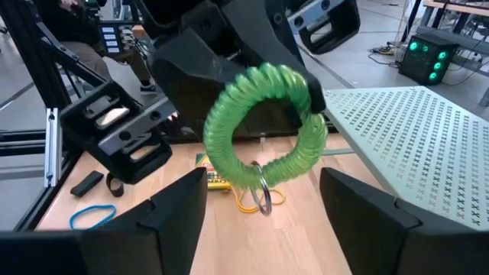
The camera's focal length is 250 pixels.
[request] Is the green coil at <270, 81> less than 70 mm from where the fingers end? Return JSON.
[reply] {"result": true}
